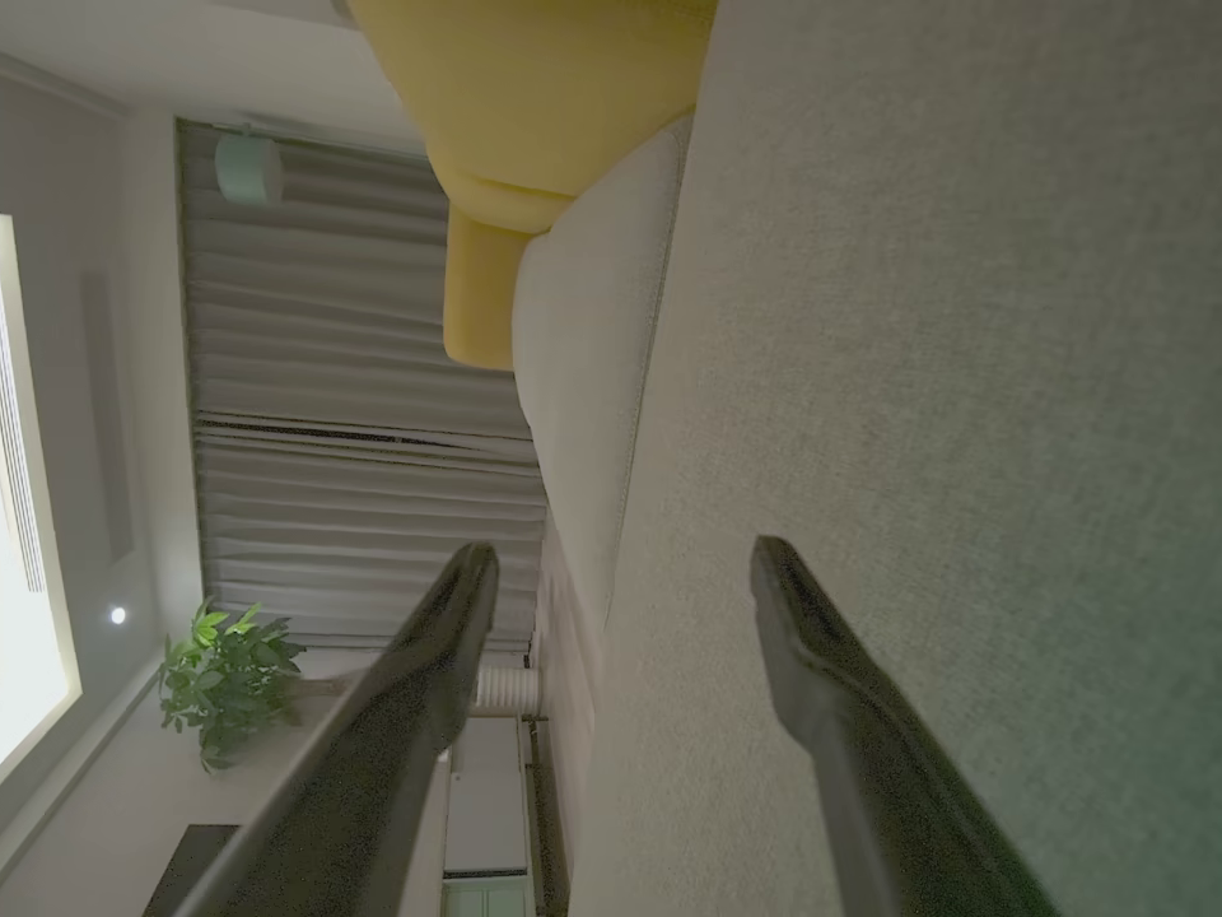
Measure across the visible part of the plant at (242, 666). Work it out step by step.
True size ≈ 77.7 cm
Edge pixels: (174, 730), (287, 625)
Size in the image = √((287 − 174)² + (730 − 625)²) = 154 px
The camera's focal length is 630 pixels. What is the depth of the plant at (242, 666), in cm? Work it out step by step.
Distance = focal length × true size / size in the image = 630 × 77.7 / 154 = 317.9 cm
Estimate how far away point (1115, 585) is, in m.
0.104
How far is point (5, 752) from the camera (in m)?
2.398
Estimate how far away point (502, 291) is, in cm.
268.1
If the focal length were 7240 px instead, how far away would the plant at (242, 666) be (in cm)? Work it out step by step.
Distance = focal length × true size / size in the image = 7240 × 77.7 / 154 = 3652.9 cm
